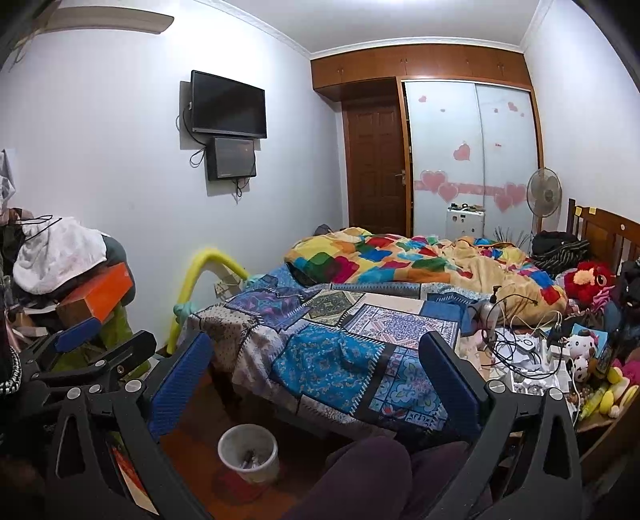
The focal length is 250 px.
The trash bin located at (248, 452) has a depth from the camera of 66 centimeters.
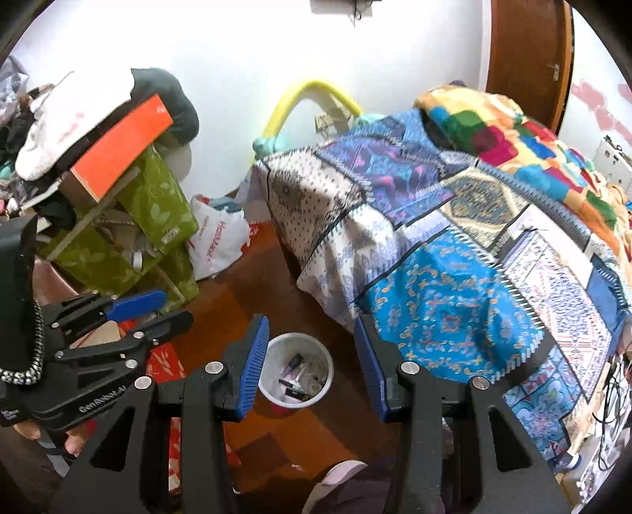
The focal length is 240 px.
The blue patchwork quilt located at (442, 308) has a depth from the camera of 30 centimeters.
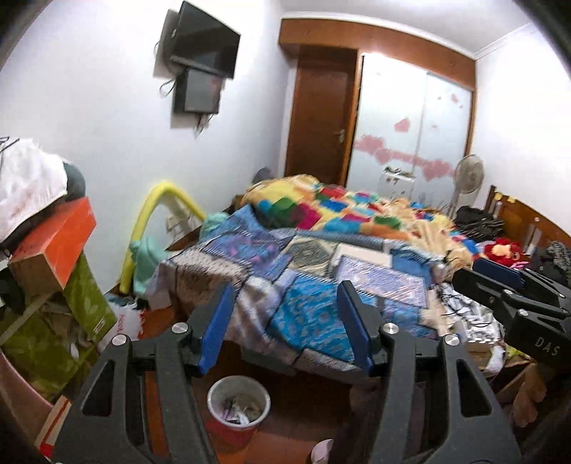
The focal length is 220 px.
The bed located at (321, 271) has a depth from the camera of 66 centimeters.
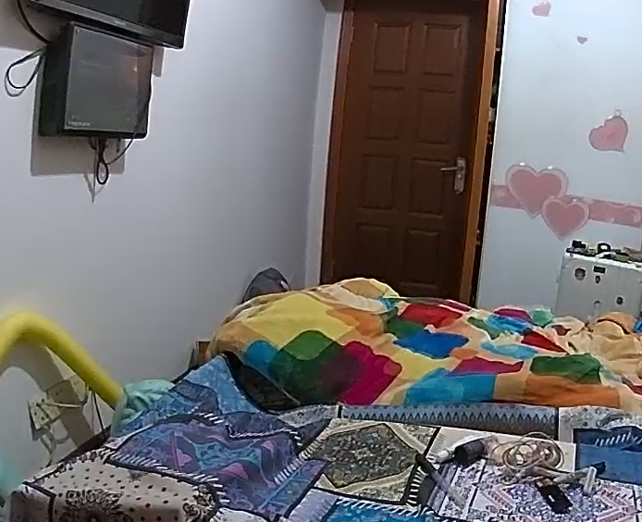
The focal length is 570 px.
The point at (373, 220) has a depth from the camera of 331 centimeters.
